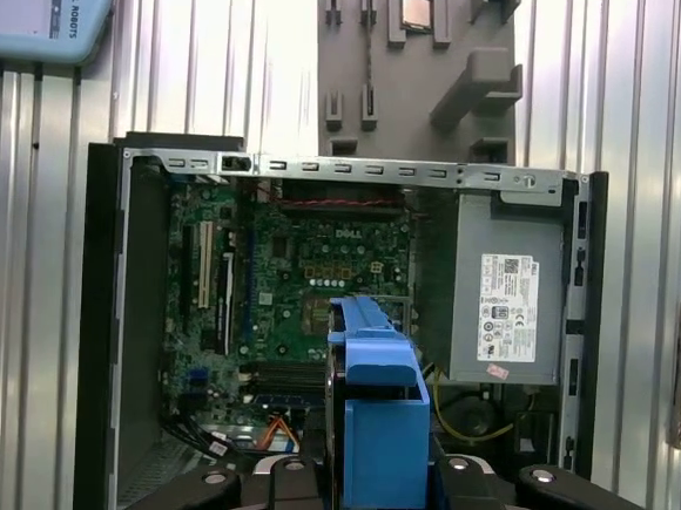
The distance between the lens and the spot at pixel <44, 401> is 19.0 inches.
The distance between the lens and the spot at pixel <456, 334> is 13.3 inches.
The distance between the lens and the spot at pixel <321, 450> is 5.0 inches.
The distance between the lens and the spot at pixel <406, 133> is 19.2 inches.
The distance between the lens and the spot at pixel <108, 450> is 12.5 inches.
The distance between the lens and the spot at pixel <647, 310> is 19.9 inches.
